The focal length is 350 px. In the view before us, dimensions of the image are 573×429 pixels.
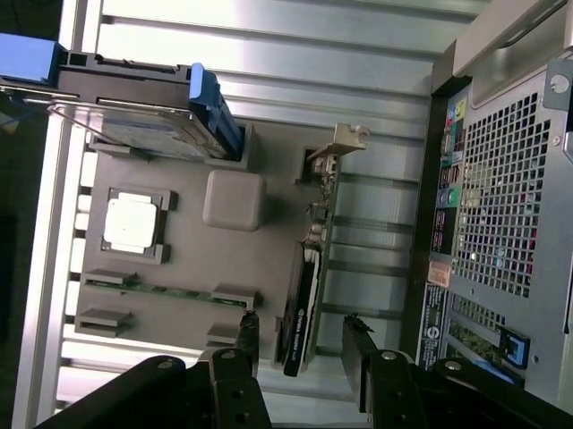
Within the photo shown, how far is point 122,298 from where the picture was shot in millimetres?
315

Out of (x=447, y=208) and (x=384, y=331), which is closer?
(x=447, y=208)

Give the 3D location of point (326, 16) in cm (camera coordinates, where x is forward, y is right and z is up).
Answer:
(32.1, 3.7, 18.6)

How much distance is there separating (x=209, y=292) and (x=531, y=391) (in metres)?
0.238

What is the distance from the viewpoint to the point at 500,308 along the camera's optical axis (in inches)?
7.76

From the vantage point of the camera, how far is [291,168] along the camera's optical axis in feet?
1.039

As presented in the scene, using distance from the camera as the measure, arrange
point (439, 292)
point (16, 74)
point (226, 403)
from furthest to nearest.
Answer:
point (439, 292) > point (16, 74) > point (226, 403)

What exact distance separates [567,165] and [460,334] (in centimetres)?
15.3

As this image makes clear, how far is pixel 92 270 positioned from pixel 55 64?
198 millimetres

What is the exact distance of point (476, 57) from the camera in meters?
0.235

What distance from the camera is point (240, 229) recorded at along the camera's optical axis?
17.7cm

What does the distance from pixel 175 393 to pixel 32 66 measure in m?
0.162

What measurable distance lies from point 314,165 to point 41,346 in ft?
0.984

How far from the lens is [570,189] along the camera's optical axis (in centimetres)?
15.7

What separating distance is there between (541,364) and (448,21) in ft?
0.970

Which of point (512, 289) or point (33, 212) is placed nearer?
point (512, 289)

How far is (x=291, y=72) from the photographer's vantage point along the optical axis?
32.2 cm

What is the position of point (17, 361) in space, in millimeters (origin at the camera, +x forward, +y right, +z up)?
(1170, -901, -481)

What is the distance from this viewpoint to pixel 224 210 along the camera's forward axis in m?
0.175

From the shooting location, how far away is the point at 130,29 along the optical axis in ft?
1.066

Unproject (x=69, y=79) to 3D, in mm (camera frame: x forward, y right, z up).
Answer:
(167, -104, 67)

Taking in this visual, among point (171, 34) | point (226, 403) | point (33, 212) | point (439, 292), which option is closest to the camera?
point (226, 403)

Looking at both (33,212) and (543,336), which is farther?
(33,212)
